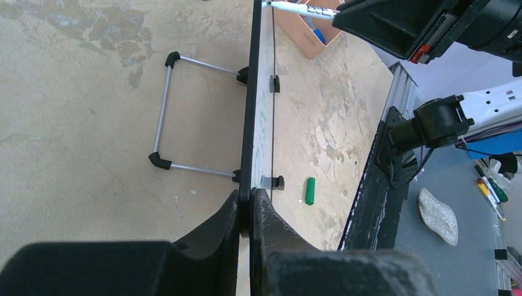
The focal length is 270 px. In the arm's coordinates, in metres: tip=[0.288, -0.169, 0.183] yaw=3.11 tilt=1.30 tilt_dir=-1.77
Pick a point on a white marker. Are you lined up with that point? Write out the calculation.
White marker: at (329, 13)
Where the gripper would land if lowered straight down: (172, 229)
Offset right in the image ≈ 0.080 m
Offset up in the image ≈ 0.195 m
Image right, in the arm's axes = (cos(yaw), sin(yaw)) = (cos(3.11), sin(3.11)) = (-1.000, 0.032)
Image up, in the arm's axes = (-sin(yaw), cos(yaw)) = (-0.032, -1.000)
Move = offset right × image right + offset up × image up = 0.080 × (-1.000, 0.032) + 0.195 × (-0.032, -1.000) = (-0.086, -0.192) m
Goal = tip + move = (0.288, -0.169) + (-0.086, -0.192) = (0.202, -0.361) m
Distance to move = √((-0.086)² + (-0.192)²) = 0.210 m
Lined up (within 0.02 m)? 0.210 ≥ 0.02, so no
